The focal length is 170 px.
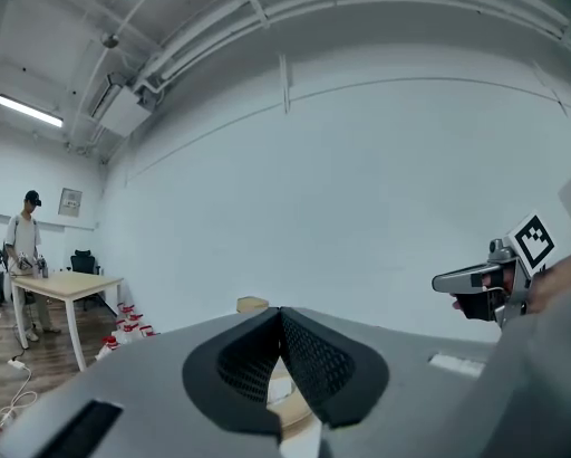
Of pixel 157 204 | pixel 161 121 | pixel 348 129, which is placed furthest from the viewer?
pixel 161 121

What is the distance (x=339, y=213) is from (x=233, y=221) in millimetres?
647

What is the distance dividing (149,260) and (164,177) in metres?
0.87

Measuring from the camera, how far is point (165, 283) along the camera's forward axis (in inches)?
50.29

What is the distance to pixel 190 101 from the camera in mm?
1525

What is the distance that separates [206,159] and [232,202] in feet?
1.68

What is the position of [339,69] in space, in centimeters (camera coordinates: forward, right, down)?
(90.8, 40.2, -114.6)

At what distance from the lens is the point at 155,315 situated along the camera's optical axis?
1318 mm

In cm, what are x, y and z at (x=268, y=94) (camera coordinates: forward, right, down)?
(108.3, -12.9, -104.0)

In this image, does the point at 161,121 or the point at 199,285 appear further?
the point at 161,121

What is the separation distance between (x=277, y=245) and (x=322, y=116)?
82.0 centimetres

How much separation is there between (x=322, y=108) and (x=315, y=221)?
71.6 cm

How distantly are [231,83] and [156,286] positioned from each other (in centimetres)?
211.4

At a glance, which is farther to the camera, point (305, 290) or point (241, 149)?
point (241, 149)

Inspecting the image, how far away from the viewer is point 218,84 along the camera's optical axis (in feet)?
4.50

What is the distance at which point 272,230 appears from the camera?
942 mm

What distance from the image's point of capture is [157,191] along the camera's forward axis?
148.4 cm

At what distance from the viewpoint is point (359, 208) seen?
30.81 inches

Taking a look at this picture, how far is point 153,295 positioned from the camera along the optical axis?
53.11 inches

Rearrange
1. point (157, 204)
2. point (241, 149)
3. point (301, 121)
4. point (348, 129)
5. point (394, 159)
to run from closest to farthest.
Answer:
point (394, 159), point (348, 129), point (301, 121), point (241, 149), point (157, 204)

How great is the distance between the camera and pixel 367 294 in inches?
28.67

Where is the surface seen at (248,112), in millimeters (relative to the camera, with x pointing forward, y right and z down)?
(1126, -287, -905)

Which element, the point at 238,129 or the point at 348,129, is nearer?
the point at 348,129
